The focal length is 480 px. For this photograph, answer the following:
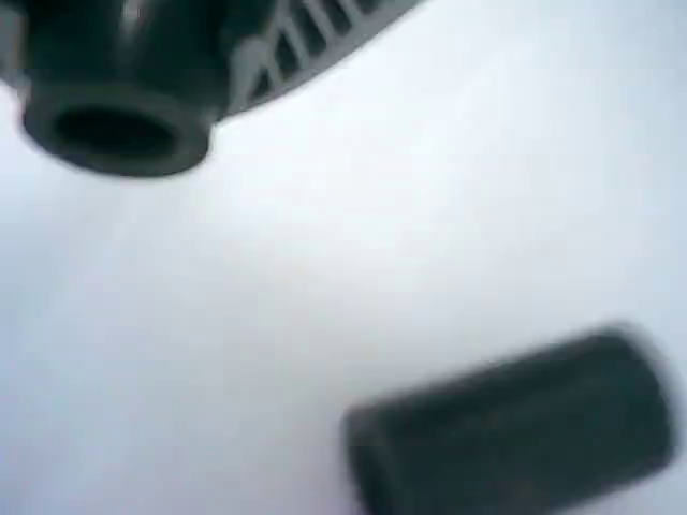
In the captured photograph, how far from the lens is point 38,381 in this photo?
0.572 ft

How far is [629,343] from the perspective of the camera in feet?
0.583

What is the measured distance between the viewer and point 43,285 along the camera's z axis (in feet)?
0.533

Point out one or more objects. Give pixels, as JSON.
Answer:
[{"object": "black tube-shaped sleeve", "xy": [113, 118]}]

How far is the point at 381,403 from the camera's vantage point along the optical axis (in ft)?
0.598

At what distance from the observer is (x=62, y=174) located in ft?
0.494

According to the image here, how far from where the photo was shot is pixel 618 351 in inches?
6.99
